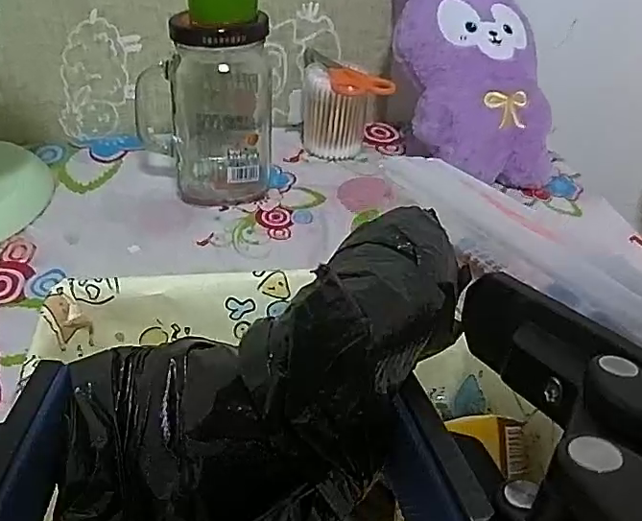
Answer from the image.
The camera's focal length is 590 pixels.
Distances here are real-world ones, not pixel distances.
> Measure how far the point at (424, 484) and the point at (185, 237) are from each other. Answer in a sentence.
The real-world distance between the point at (424, 484) and the point at (185, 237) is approximately 354 mm.
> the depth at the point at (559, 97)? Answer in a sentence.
In this image, the depth of the point at (559, 97) is roughly 647 mm.
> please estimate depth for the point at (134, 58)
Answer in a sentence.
The z-distance from the camera to the point at (134, 58) is 502 mm.
